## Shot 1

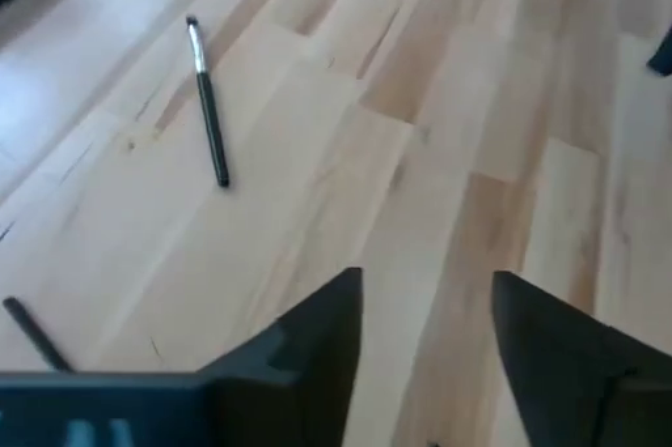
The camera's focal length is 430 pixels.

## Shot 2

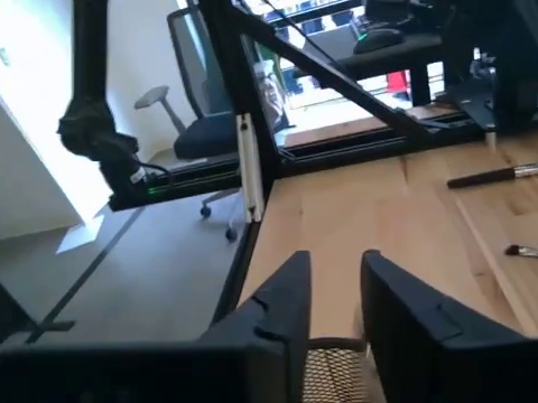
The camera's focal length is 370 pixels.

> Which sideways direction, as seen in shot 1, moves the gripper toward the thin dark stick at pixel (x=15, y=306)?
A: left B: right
A
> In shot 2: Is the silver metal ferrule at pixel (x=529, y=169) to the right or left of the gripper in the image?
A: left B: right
B
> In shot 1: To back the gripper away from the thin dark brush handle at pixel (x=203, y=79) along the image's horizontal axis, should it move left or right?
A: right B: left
A
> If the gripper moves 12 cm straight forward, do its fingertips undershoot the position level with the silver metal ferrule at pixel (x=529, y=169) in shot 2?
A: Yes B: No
A
